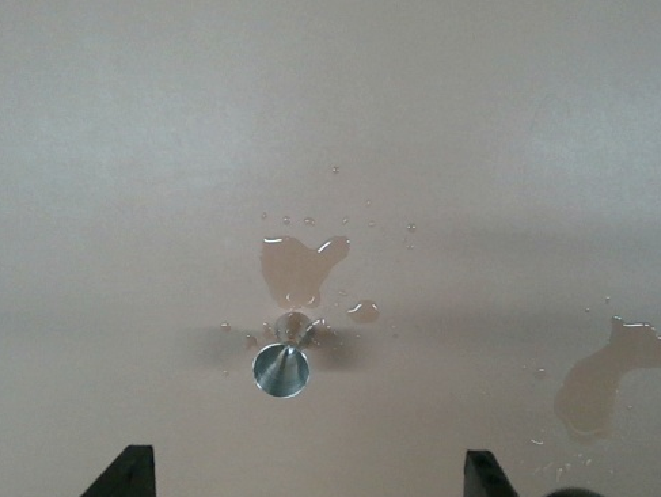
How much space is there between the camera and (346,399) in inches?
22.05

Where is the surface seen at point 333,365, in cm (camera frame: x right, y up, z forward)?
(0.3, -12.5, 55.6)

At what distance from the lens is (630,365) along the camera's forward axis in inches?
21.55

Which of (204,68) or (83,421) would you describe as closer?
(204,68)

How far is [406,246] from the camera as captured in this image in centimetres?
53.8

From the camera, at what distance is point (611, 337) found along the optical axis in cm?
54.4

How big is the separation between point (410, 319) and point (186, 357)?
0.792 ft

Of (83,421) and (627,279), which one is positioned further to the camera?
(83,421)

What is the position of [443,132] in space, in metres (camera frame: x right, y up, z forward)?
(0.111, 0.114, 0.523)

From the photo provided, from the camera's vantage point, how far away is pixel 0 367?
0.57 metres

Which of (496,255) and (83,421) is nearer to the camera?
(496,255)

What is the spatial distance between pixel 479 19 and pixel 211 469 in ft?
1.78

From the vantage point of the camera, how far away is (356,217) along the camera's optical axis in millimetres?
536

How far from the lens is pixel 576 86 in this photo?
1.686 feet

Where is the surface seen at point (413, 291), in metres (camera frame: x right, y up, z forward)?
(0.086, -0.045, 0.543)

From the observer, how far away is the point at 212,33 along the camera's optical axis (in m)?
0.52

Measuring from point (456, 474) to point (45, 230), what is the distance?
51.1cm

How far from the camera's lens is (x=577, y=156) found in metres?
0.52

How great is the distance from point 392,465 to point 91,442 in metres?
0.34

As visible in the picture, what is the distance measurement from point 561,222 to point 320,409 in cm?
31.9

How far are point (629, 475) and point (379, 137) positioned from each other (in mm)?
463
